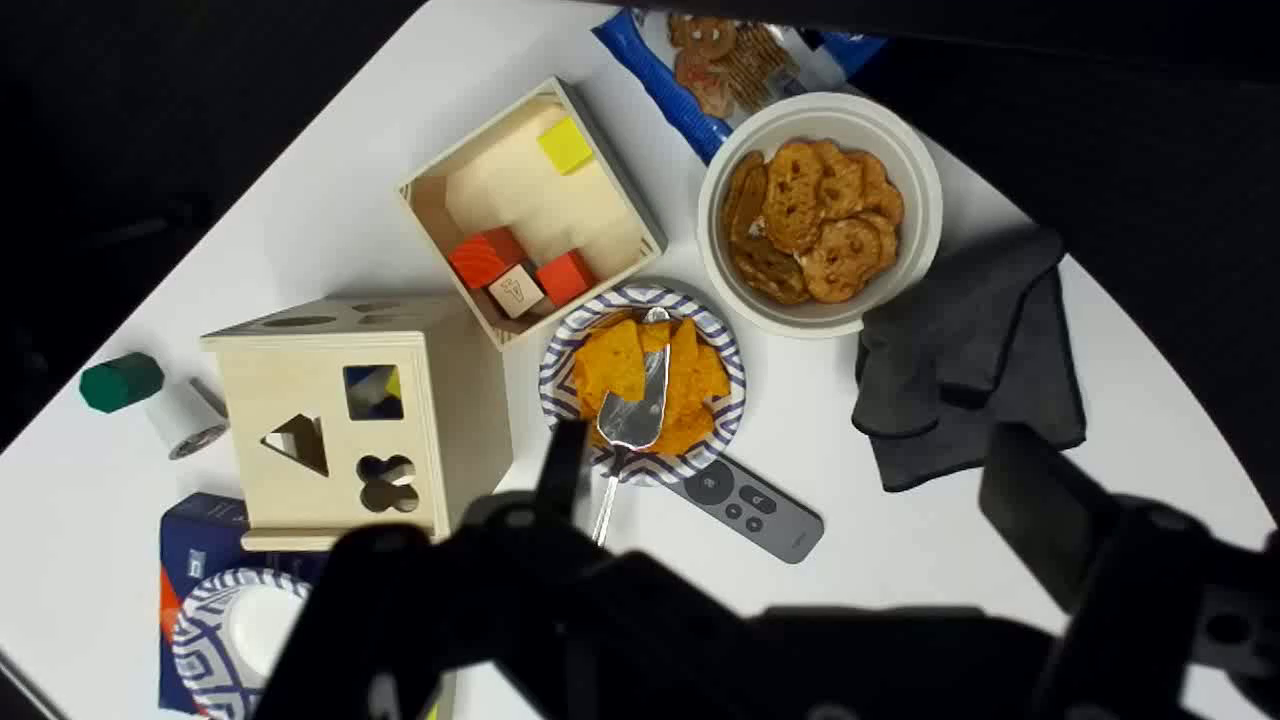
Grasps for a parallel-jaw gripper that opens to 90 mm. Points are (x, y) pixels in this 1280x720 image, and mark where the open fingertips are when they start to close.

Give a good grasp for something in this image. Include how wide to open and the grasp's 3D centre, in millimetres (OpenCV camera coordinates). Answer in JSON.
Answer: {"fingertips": [[487, 220], [568, 319]], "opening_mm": 90, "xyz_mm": [-84, -67, 526]}

